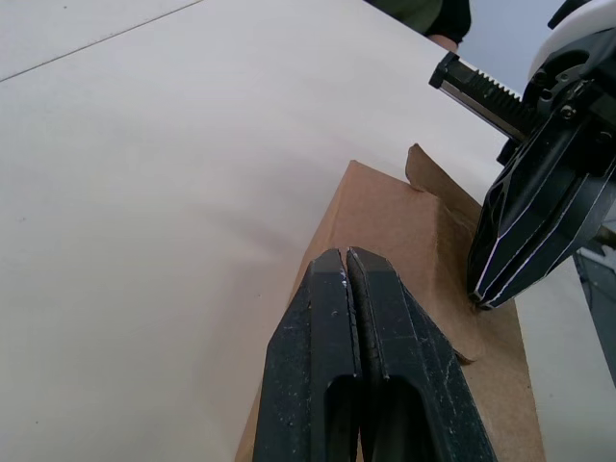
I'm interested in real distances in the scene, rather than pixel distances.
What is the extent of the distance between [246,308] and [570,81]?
15.1cm

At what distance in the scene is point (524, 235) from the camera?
4.22 inches

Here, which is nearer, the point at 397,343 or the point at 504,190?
the point at 397,343

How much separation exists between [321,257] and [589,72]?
10.9 cm

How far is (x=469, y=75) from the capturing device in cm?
16.3

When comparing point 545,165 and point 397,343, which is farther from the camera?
point 545,165

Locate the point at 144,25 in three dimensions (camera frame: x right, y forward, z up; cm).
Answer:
(-12.9, 29.7, 16.4)

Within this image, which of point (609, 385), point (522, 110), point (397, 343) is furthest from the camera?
point (609, 385)

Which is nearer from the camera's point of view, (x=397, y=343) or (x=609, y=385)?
(x=397, y=343)

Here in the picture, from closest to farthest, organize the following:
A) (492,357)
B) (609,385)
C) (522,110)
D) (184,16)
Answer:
(492,357) < (522,110) < (609,385) < (184,16)

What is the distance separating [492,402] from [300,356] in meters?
0.065

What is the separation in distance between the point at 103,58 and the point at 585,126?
0.272m

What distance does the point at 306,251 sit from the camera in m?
0.190

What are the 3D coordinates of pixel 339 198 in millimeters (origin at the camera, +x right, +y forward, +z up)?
(12, 138, 12)

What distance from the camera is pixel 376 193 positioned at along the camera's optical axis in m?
0.138

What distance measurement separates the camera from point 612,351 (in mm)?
249

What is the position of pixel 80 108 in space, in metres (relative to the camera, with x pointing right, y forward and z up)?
(-0.128, 0.211, 0.069)

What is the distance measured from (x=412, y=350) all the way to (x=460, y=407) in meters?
0.010

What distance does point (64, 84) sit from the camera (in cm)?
21.9

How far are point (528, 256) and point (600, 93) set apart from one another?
0.058m

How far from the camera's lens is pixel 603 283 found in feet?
0.991

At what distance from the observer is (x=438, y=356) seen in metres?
0.062

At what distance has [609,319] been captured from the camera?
0.273 m
